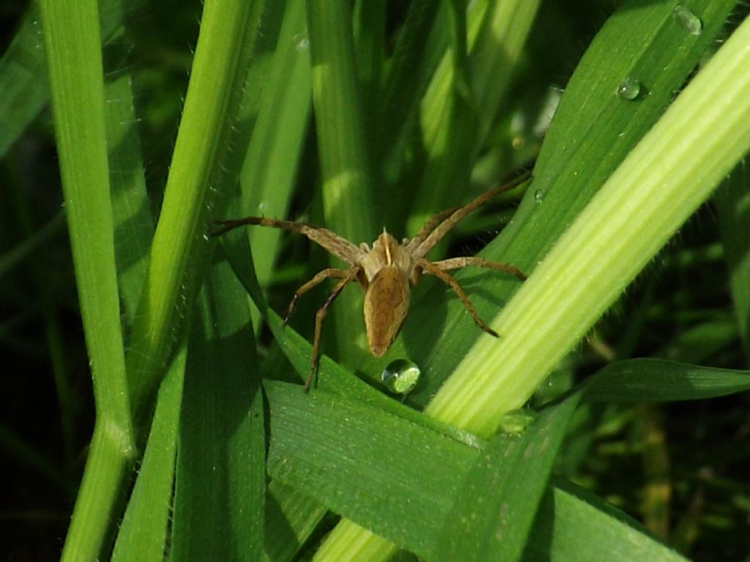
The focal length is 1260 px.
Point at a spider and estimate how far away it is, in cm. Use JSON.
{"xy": [384, 270], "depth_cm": 14.1}
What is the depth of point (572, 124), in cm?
13.5
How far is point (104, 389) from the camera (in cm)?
12.3
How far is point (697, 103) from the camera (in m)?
0.114
